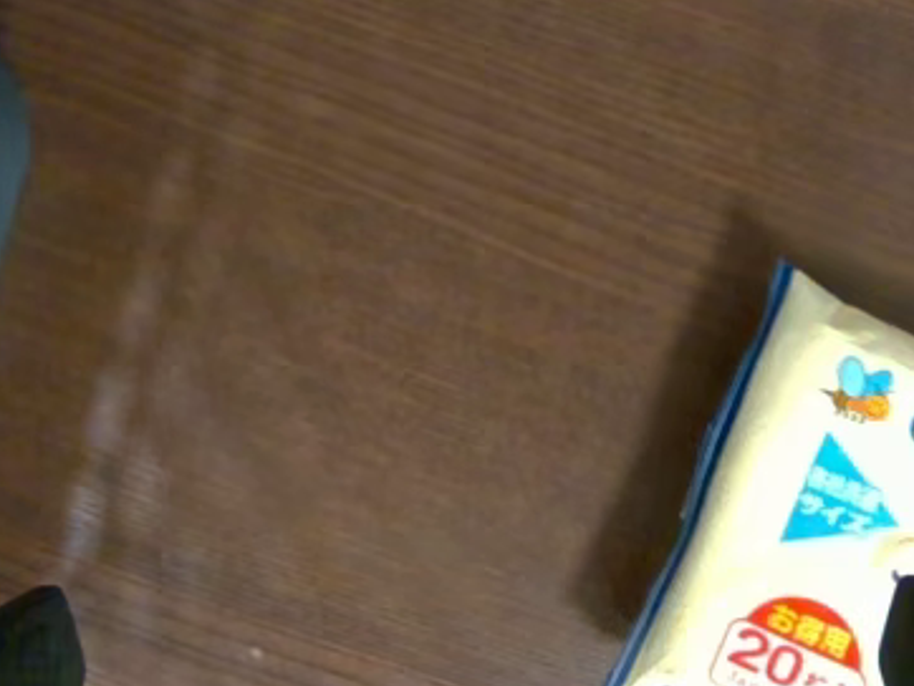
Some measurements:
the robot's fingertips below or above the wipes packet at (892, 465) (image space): Below.
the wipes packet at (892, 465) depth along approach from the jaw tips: 0.11 metres.
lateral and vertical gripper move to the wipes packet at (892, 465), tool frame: 0.11 metres to the right; 0.06 metres down.
